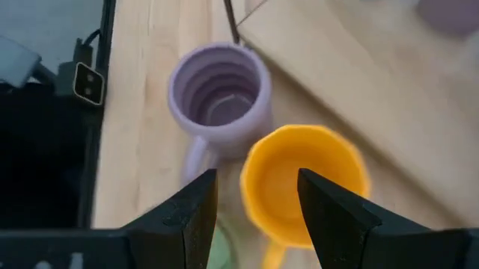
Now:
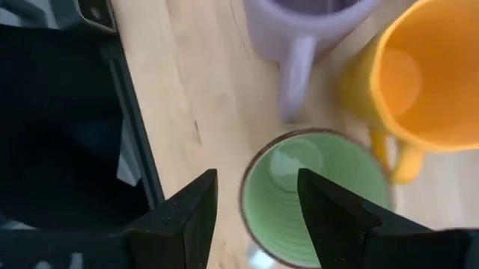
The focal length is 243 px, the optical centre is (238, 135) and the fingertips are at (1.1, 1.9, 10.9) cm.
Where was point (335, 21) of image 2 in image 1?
[224, 128]
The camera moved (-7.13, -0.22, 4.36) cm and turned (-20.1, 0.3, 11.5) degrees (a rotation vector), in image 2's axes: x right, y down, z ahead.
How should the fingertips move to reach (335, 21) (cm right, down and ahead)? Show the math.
Match in image 1: (224, 128)
Lens distortion: small
With the camera's turn undone = (224, 128) rotated by (20.1, -0.3, -11.5) degrees = (211, 42)
Disparity in x = 211 - 335 = -124 px
Pixels from centre = 211 - 238 = -27 px
Depth = (focal length * move right - pixels from centre * move ahead) / disparity = (243 * (-7.13) - (-27) * 4.36) / (-124) = (-1732.59 - (-117.72)) / (-124) = -1614.87 / (-124) = 13.0 cm
Right of the camera ≈ 5.3 cm
Down from the camera ≈ -6.2 cm
Offset = (right, down, depth) - fingertips = (5.3, -6.2, 13.0) - (1.1, 1.9, 10.9) = (4.2, -8.1, 2.1) cm
Between the fingers? no
